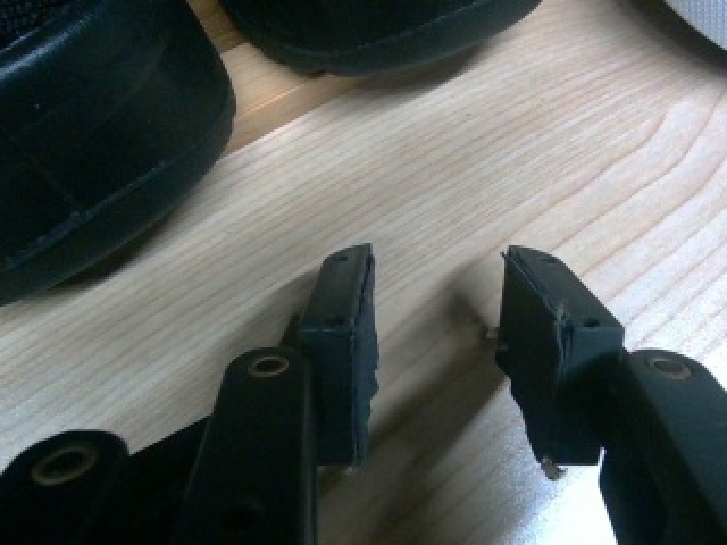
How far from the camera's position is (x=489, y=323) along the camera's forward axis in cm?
11.2

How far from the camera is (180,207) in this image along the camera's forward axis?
0.123 metres

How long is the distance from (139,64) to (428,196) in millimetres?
70

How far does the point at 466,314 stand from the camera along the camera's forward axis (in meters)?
0.113

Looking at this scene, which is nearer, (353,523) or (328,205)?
(353,523)

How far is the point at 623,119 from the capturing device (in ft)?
0.435

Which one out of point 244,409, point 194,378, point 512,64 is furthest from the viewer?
point 512,64

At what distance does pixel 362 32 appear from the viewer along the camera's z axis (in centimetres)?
10.5

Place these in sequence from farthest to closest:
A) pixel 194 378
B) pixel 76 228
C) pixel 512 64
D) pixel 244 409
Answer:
pixel 512 64
pixel 194 378
pixel 76 228
pixel 244 409

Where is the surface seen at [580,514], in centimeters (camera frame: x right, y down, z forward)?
(4.4, 5.0, 9.8)

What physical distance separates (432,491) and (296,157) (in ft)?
0.281

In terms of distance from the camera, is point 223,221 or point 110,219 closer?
point 110,219

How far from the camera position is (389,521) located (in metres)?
0.098

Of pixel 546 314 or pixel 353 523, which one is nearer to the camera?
pixel 546 314

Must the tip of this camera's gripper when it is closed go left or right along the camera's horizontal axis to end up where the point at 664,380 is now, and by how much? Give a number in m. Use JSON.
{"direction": "right", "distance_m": 0.024}

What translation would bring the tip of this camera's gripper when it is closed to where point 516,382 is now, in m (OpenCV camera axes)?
(0.013, 0.015, -0.016)

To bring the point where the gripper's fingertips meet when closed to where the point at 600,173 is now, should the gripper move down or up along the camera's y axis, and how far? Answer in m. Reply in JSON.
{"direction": "up", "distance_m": 0.033}

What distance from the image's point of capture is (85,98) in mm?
76

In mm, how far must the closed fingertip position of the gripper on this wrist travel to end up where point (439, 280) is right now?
7

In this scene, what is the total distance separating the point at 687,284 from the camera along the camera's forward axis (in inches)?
4.52

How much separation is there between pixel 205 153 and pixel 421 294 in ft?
0.182

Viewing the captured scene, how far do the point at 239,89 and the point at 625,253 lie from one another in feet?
0.342

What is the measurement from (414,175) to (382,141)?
0.043 feet

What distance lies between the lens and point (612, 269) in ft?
0.384

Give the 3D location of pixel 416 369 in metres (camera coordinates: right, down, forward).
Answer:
(0.012, 0.021, 0.109)

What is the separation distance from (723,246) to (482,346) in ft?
0.222

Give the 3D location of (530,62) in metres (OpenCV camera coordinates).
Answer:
(0.049, -0.061, 0.140)
